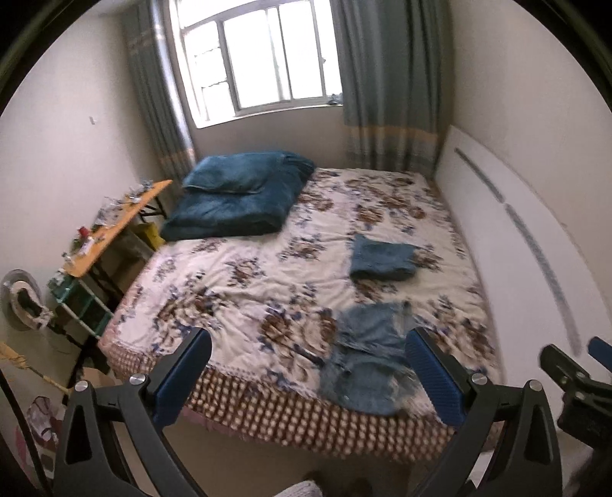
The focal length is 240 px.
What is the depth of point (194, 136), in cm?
204.5
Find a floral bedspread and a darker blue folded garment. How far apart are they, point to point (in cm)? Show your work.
Floral bedspread: at (237, 268), depth: about 118.8 cm
Darker blue folded garment: at (383, 258), depth: about 106.3 cm
Difference in the image plane: about 71.6 cm
Depth difference = 118.8 - 106.3 = 12.5 cm
Total distance = sqrt(difference in the image plane^2 + depth difference^2) = sqrt(71.6^2 + 12.5^2) = 72.7 cm
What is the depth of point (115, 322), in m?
0.973
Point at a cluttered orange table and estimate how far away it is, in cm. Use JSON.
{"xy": [117, 228], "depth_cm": 131.6}
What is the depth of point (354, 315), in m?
0.932
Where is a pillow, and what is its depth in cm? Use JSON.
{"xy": [233, 173], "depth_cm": 149.3}
